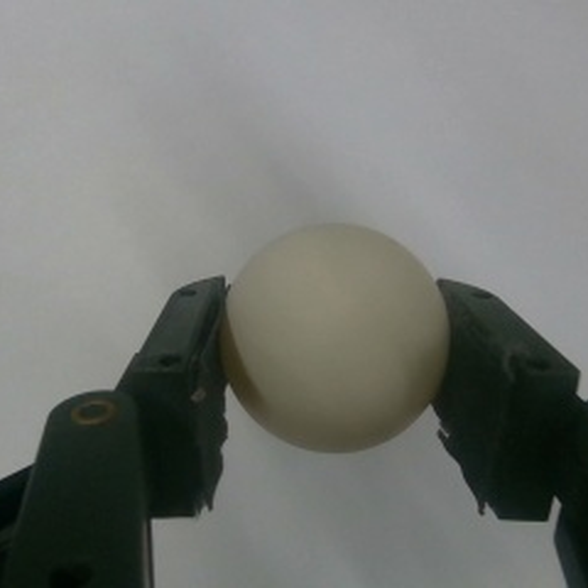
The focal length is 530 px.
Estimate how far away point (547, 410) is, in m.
0.072
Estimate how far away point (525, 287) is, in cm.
25.7
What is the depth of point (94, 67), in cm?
25.2
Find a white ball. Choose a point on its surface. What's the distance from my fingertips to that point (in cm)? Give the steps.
Where the fingertips would meet: at (318, 324), depth ≈ 11.2 cm
White ball: at (336, 324), depth ≈ 8.3 cm
Ahead = object depth - fingertip depth = 8.3 - 11.2 = -2.9 cm
Right of the fingertips ≈ 0.1 cm
Down from the fingertips ≈ -0.2 cm
Total distance = √(ahead² + right² + down²) = √((-2.9)² + 0.1² + (-0.2)²) = 2.9 cm
